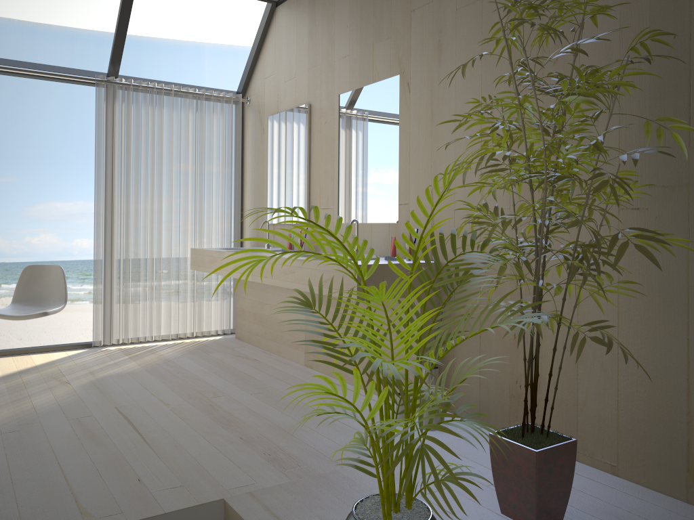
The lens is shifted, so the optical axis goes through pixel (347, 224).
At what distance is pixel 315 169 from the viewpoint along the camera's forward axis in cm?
427

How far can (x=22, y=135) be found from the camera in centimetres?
1342

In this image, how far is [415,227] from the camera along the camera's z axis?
334cm

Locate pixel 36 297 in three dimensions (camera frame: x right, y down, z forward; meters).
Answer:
(-2.16, 0.51, 4.17)

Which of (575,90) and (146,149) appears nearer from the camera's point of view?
(575,90)

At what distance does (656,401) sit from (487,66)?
5.40 ft

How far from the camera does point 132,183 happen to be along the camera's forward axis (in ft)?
15.6

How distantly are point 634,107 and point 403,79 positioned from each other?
1453mm

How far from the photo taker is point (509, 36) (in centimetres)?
279

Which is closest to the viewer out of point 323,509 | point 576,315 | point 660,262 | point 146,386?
point 323,509

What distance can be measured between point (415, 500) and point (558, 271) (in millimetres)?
981

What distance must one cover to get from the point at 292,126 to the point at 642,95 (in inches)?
108

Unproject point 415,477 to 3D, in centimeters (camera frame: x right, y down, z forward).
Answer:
(18, 68, 160)

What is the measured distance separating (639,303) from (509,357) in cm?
70

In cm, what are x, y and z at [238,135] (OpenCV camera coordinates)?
(-94, -77, 520)

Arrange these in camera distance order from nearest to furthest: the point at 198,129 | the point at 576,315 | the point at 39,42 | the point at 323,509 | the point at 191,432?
the point at 323,509 < the point at 576,315 < the point at 191,432 < the point at 198,129 < the point at 39,42

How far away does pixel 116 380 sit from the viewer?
3692 mm

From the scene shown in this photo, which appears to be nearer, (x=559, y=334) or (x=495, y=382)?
(x=559, y=334)

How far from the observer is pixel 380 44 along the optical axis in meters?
3.64

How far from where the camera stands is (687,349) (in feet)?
6.90

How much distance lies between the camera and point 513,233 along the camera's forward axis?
276 centimetres

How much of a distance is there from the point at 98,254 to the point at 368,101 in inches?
94.9

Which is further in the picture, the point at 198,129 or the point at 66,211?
the point at 66,211
